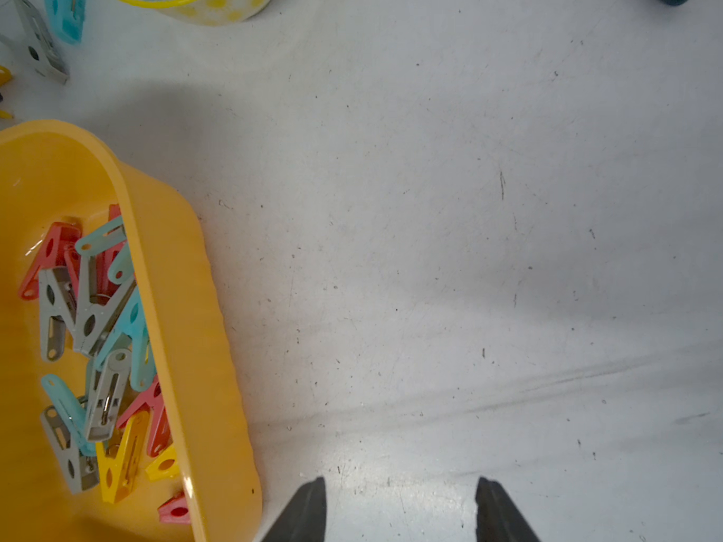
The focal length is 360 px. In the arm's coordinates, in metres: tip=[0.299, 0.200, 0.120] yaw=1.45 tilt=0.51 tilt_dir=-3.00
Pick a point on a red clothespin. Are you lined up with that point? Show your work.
Red clothespin: pixel (63, 234)
Where the gripper would land: (432, 401)
Offset right in the picture ≈ -0.235 m
Offset up in the picture ≈ 0.090 m
Picture right, in the arm's axes = (cos(yaw), sin(yaw)) = (cos(1.45), sin(1.45)) = (0.121, 0.993)
Picture up, in the arm's axes = (-sin(yaw), cos(yaw)) = (-0.993, 0.121)
Move = offset right × picture right + offset up × picture up = -0.235 × (0.121, 0.993) + 0.090 × (-0.993, 0.121) = (-0.118, -0.222) m
Target = tip + move = (0.299, 0.200) + (-0.118, -0.222) = (0.181, -0.022) m
Length of the move = √((-0.118)² + (-0.222)²) = 0.251 m
Lined up (within 0.02 m)? 0.251 ≥ 0.02, so no
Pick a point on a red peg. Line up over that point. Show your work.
Red peg: pixel (158, 447)
Where the gripper would land: (432, 401)
Offset right in the picture ≈ -0.169 m
Offset up in the picture ≈ -0.034 m
Picture right, in the arm's axes = (cos(yaw), sin(yaw)) = (cos(1.45), sin(1.45)) = (0.121, 0.993)
Picture up, in the arm's axes = (-sin(yaw), cos(yaw)) = (-0.993, 0.121)
Move = offset right × picture right + offset up × picture up = -0.169 × (0.121, 0.993) + (-0.034) × (-0.993, 0.121) = (0.013, -0.172) m
Target = tip + move = (0.299, 0.200) + (0.013, -0.172) = (0.312, 0.028) m
Length of the move = √(0.013² + (-0.172)²) = 0.172 m
Lined up already (within 0.02 m)? 0.172 ≥ 0.02, so no
